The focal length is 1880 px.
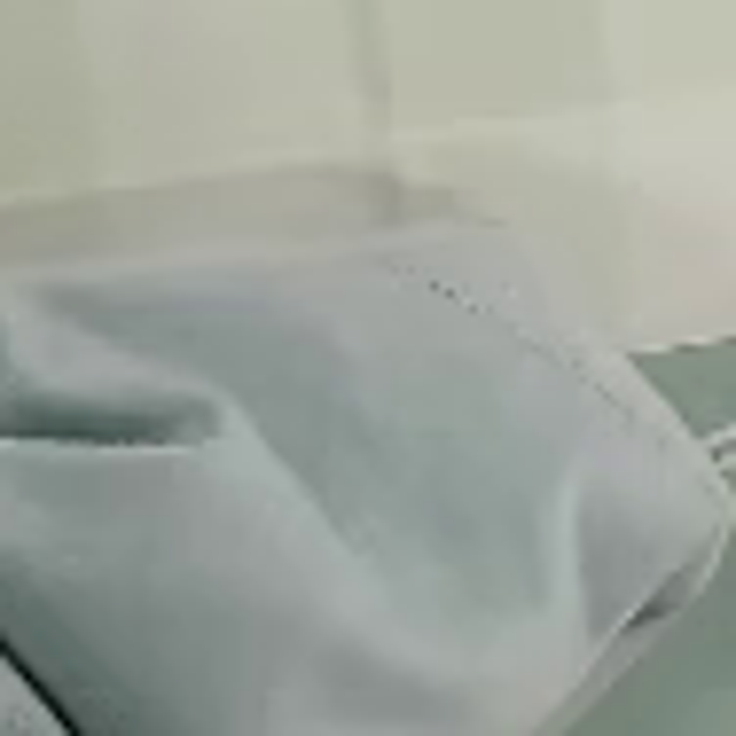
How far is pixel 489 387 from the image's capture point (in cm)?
29.5

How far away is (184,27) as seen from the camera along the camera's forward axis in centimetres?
27.9

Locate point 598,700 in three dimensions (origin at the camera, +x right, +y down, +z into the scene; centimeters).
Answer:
(3.9, 5.6, 31.2)

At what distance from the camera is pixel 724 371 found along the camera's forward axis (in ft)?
1.021

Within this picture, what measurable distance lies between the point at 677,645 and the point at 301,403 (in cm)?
7.9

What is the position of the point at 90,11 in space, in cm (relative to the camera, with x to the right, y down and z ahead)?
(-3.9, -5.0, 27.5)

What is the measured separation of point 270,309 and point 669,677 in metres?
0.094

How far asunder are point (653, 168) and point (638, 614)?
0.074 meters

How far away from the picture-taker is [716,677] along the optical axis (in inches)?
12.47

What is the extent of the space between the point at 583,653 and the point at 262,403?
0.067m

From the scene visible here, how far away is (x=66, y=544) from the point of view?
0.908ft

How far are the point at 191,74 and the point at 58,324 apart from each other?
4.1cm

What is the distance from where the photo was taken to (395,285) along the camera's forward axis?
0.291 meters

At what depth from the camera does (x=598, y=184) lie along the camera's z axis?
299mm

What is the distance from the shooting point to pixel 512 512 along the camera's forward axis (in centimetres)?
29.7

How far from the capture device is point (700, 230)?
1.001 feet

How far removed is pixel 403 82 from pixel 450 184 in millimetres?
17

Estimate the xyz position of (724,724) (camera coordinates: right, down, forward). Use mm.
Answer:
(61, 61, 318)
